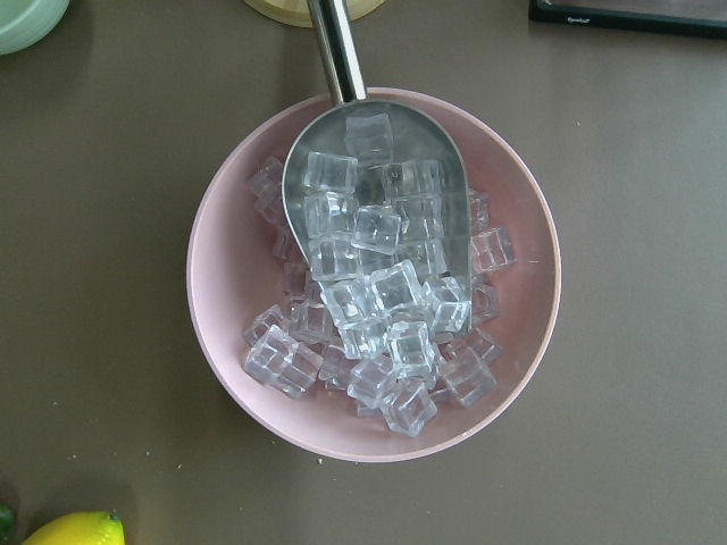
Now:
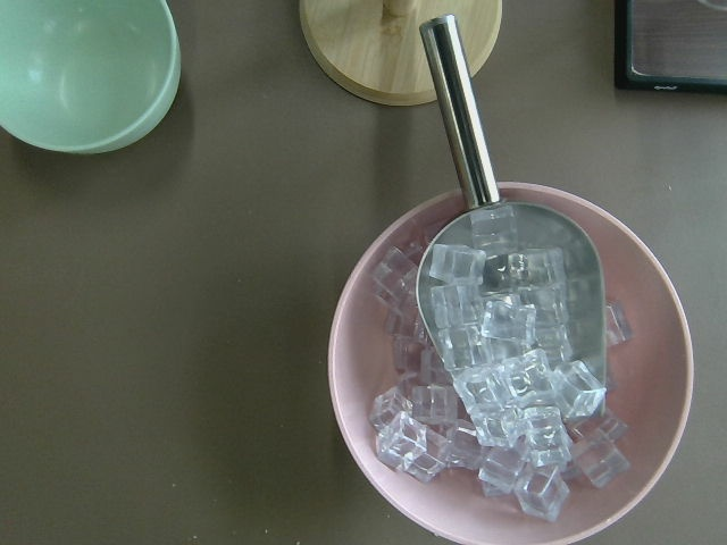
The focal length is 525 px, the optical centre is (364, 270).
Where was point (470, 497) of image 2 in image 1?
[342, 417]
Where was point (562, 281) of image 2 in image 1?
[437, 194]
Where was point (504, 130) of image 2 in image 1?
[414, 56]
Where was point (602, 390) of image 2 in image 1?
[467, 303]
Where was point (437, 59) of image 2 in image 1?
out of view
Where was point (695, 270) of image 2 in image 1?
[599, 209]
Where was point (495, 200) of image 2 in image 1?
[361, 97]
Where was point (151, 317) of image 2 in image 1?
[40, 230]
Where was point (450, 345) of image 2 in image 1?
[319, 255]
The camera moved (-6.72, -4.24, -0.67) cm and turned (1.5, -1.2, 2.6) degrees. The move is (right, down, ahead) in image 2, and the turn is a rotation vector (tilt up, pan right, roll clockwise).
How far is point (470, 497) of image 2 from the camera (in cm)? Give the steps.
Same point in image 1: (342, 417)
Lens distortion: small
Corrected for the turn = (342, 417) rotated by (-1.5, 1.2, -2.6) degrees = (360, 432)
Parallax in x = 360 − 470 = -110 px
Pixels from centre = 360 − 364 = -4 px
Depth = (focal length × move right − pixels from centre × move ahead) / parallax = (525 × (-6.72) − (-4) × (-0.67)) / (-110) = (-3528 − 2.68) / (-110) = -3530.68 / (-110) = 32.1 cm
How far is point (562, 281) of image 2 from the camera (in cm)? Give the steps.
Same point in image 1: (437, 194)
Lens distortion: small
Corrected for the turn = (437, 194) rotated by (-1.5, 1.2, -2.6) degrees = (445, 204)
Parallax in x = 445 − 562 = -117 px
Pixels from centre = 445 − 364 = 81 px
Depth = (focal length × move right − pixels from centre × move ahead) / parallax = (525 × (-6.72) − 81 × (-0.67)) / (-117) = (-3528 − (-54.27)) / (-117) = -3473.73 / (-117) = 29.7 cm
